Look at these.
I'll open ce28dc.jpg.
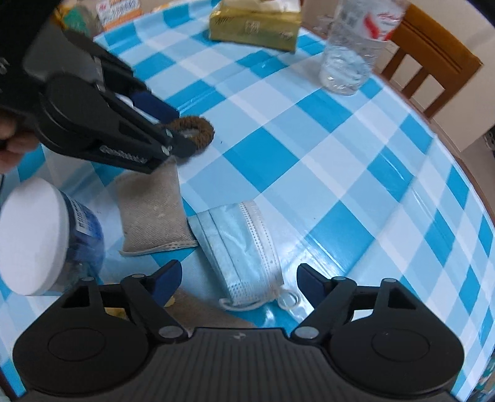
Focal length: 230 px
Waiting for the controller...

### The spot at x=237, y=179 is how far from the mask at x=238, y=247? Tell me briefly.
~7.4 cm

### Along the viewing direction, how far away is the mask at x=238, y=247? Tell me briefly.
16.6 cm, roughly.

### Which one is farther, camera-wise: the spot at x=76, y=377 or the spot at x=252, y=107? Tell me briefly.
Probably the spot at x=252, y=107.

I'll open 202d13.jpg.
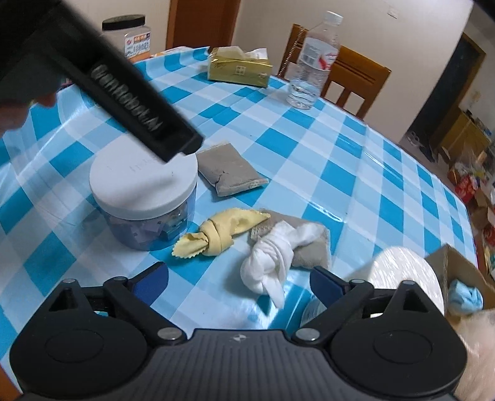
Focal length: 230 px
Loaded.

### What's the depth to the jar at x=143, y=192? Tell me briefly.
The depth is 16.6 cm.

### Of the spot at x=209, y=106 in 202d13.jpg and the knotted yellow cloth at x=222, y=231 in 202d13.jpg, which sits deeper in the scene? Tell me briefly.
I'd go with the spot at x=209, y=106 in 202d13.jpg.

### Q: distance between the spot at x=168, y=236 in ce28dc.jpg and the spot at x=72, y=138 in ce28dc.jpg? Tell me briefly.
Just about 11.4 cm.

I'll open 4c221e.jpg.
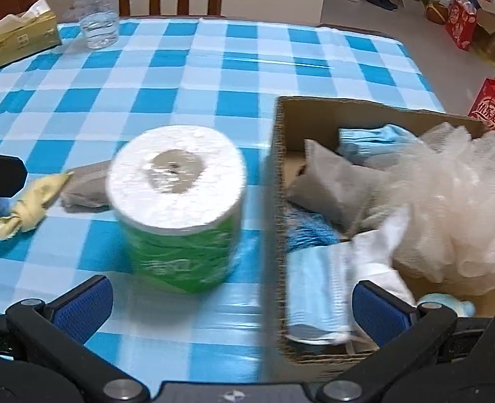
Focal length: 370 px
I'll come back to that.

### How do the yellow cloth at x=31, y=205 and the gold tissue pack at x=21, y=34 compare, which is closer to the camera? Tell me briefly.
The yellow cloth is closer.

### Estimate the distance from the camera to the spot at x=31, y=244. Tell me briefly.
31.4 cm, roughly.

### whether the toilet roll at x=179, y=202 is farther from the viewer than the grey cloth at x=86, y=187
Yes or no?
No

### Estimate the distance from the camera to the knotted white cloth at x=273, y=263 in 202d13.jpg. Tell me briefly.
Close to 19.1 cm.

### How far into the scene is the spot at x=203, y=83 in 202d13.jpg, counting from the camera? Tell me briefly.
About 44.0 cm from the camera.

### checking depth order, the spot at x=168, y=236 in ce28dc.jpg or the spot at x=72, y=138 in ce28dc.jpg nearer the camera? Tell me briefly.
The spot at x=72, y=138 in ce28dc.jpg, it seems.

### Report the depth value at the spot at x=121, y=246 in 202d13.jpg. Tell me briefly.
That's 20.3 cm.

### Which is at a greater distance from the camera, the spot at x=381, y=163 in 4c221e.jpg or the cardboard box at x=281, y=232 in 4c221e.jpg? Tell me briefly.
The spot at x=381, y=163 in 4c221e.jpg is further away.

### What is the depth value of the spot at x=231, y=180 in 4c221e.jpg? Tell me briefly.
The spot at x=231, y=180 in 4c221e.jpg sits about 25.2 cm away.

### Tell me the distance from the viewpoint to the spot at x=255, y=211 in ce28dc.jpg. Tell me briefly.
Looks like 18.9 cm.

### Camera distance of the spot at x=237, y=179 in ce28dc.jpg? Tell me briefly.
It's 21.3 cm away.

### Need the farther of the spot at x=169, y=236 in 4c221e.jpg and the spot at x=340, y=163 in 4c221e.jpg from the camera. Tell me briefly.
The spot at x=340, y=163 in 4c221e.jpg is further.

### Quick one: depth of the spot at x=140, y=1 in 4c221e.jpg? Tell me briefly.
Depth: 188.1 cm.

